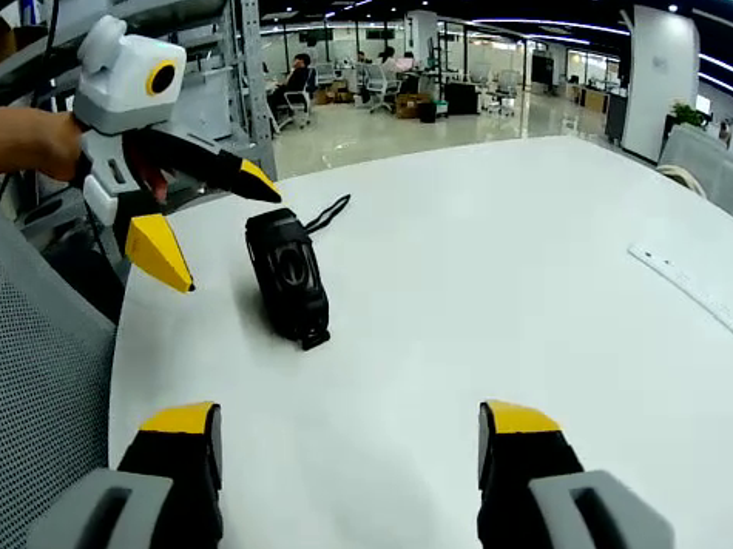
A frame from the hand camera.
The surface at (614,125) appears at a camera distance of 3.688 meters.
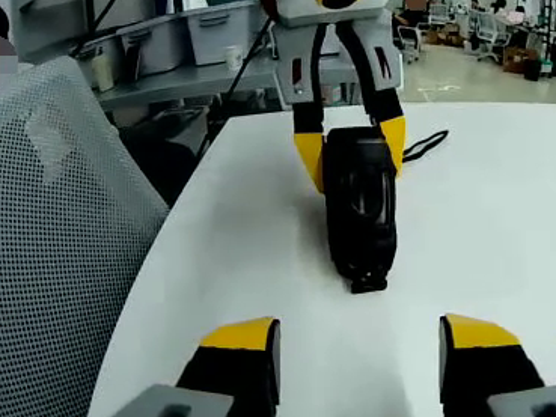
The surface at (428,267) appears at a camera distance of 0.203 meters.
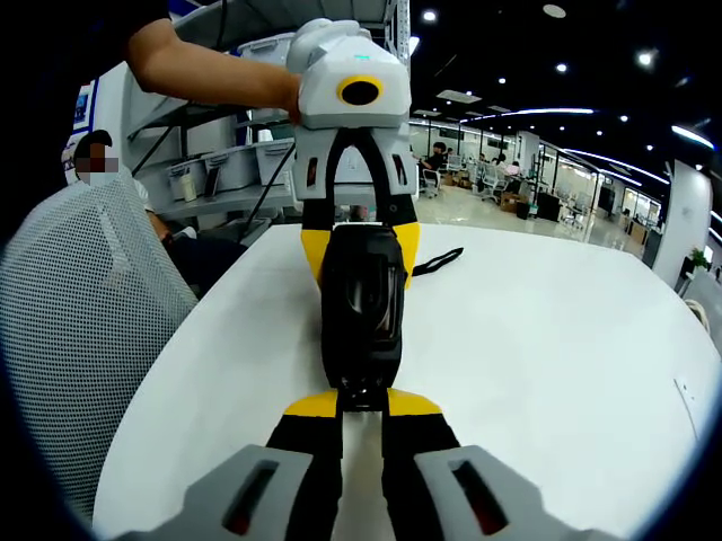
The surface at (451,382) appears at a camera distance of 0.143 meters.
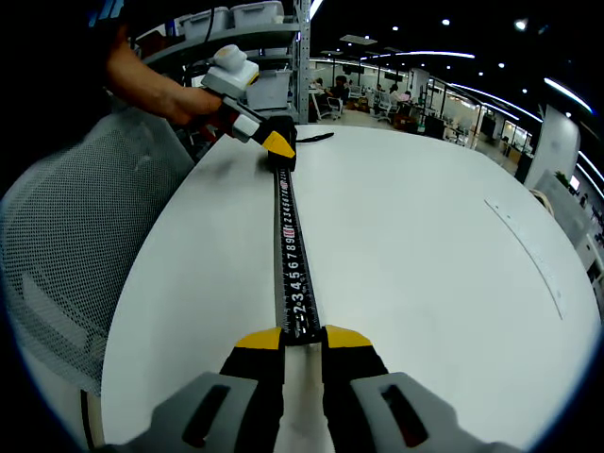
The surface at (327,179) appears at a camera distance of 0.291 meters.
